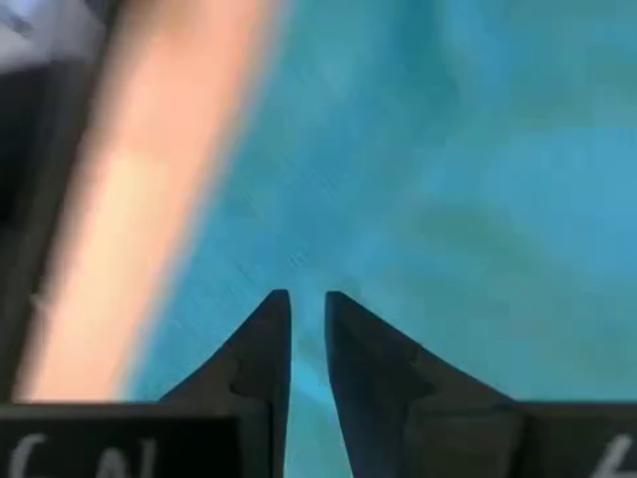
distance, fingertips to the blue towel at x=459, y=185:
8cm.
